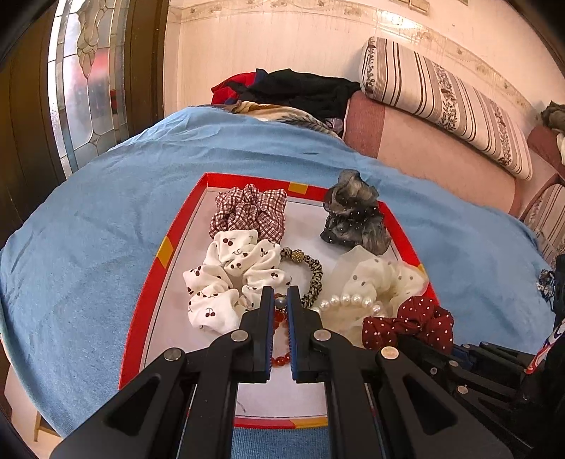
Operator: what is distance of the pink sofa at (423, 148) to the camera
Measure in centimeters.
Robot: approximately 50.5 centimeters
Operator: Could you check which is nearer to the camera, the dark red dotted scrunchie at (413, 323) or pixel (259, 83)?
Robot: the dark red dotted scrunchie at (413, 323)
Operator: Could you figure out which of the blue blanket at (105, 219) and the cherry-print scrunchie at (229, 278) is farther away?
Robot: the blue blanket
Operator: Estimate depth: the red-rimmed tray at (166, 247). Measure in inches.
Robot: approximately 6.9 inches
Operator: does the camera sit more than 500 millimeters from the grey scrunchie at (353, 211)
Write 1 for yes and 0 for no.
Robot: 0
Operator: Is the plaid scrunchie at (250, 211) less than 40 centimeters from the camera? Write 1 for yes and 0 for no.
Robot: 1
